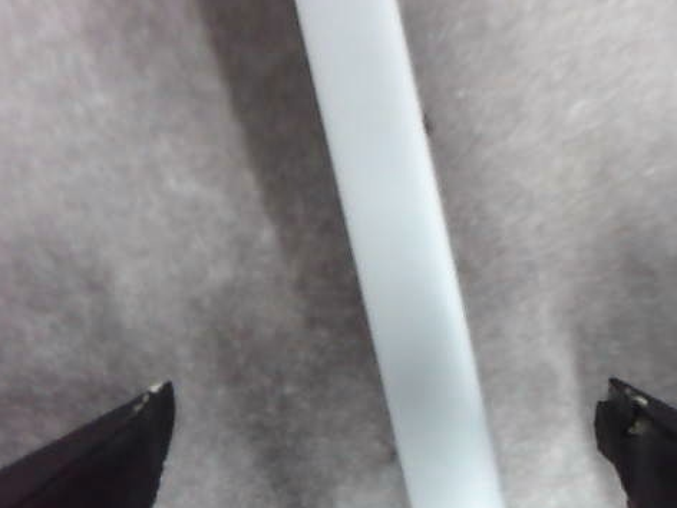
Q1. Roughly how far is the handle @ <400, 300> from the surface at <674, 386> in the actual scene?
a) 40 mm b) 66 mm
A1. b)

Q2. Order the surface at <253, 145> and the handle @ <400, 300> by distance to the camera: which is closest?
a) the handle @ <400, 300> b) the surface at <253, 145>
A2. a)

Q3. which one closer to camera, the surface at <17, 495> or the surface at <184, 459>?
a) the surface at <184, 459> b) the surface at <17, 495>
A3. b)

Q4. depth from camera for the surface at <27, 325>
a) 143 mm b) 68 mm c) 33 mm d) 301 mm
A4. a)

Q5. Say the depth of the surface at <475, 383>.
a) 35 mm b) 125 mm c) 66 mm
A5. b)

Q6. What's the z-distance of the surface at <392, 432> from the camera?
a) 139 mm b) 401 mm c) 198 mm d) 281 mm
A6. a)

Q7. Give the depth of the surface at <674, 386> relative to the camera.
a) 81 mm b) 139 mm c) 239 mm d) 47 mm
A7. b)

